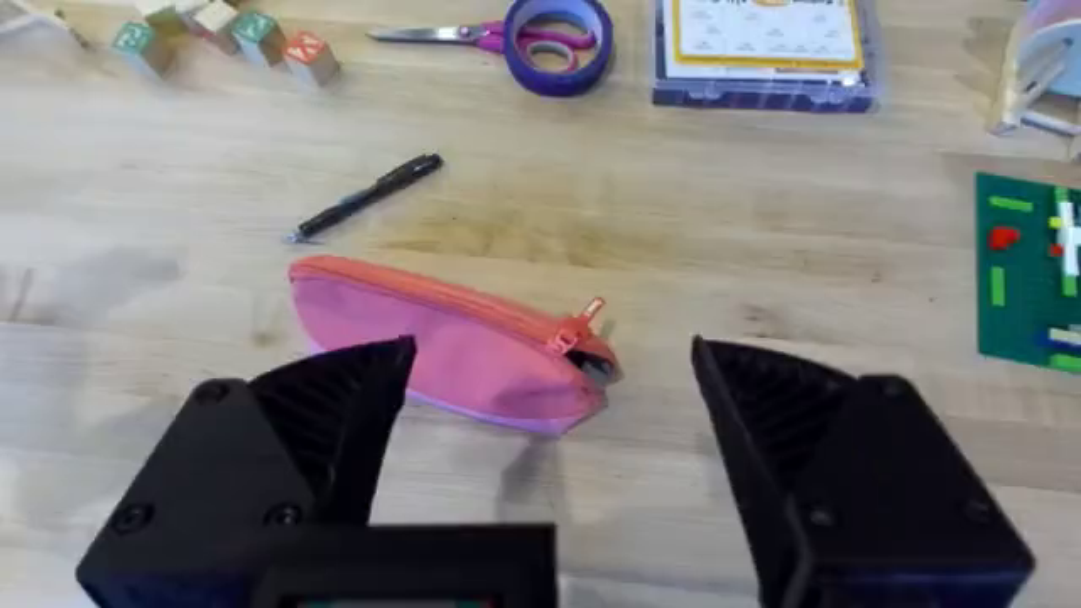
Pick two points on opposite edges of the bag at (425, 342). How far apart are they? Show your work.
True span ≈ 23.0 cm
Edges: (299, 322), (618, 373)
Span in pixels = √((618 - 299)² + (373 - 322)²) = 323 px
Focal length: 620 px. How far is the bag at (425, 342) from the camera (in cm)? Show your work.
Depth = focal length · true span / span in pixels = 620 · 23.0 / 323 = 44.1 cm
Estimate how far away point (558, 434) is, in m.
0.446
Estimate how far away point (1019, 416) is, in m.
0.447
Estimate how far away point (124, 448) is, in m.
0.446
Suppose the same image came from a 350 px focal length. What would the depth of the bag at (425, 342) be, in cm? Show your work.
Depth = focal length · true span / span in pixels = 350 · 23.0 / 323 = 24.9 cm
